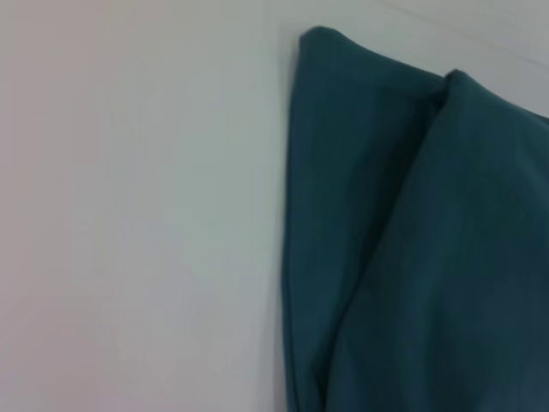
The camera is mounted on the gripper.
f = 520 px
Operator: between point (54,27) and point (40,227) which is further from camera
Robot: Point (54,27).
Operator: Which object lies further away from the lens, point (220,229) or point (259,39)?
Robot: Point (259,39).
Operator: Any idea how far point (220,229) is from point (288,232)?
Robot: 3.3 cm.
Operator: Tell me the distance between point (185,286) and point (149,280).
Robot: 1.4 cm.
Operator: For this image, determine the depth of point (185,286).
Robot: 20.3 cm.
Operator: What's the z-distance of point (288,232) from the camera?
Robot: 23.1 cm.
